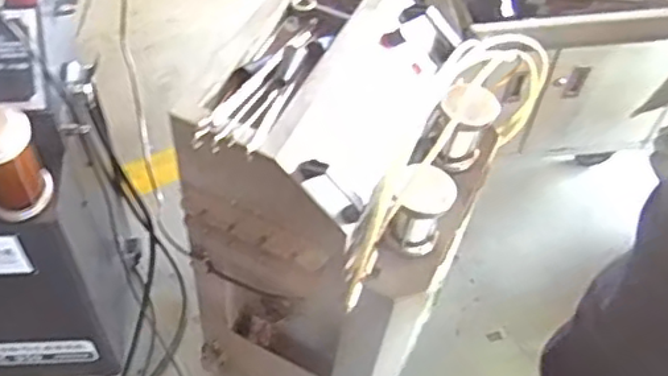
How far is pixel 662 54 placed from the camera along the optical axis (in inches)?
65.52

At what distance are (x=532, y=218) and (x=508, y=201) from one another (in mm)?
81

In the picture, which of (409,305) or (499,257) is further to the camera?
(499,257)

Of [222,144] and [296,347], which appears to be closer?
[222,144]

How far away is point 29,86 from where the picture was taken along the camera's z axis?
1.102 metres

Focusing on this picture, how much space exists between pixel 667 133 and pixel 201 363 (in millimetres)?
1050

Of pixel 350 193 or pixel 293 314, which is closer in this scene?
pixel 350 193

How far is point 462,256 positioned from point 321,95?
0.987 m

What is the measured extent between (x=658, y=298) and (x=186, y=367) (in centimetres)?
130.9

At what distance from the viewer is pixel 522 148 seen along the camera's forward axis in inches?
76.95

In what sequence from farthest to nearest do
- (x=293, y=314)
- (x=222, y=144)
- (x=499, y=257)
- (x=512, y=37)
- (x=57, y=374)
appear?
(x=499, y=257), (x=57, y=374), (x=293, y=314), (x=512, y=37), (x=222, y=144)

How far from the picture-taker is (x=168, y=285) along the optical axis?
1.835 metres

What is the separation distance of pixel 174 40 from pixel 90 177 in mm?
1157

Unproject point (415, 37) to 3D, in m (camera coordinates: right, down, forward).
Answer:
(0.128, -0.243, 1.213)

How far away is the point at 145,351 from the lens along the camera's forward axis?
1715mm

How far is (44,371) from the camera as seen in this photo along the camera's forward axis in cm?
160.6

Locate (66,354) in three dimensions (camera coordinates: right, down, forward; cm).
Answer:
(-57.1, 35.7, 153.1)

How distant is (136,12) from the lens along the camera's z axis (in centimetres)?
253.6

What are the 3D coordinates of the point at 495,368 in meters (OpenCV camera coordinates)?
(0.373, 0.425, 1.828)

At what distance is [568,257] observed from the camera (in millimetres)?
2009

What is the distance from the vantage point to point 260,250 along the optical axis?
3.599 feet

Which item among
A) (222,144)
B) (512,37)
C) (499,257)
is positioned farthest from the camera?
(499,257)

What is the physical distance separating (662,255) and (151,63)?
195.5 cm
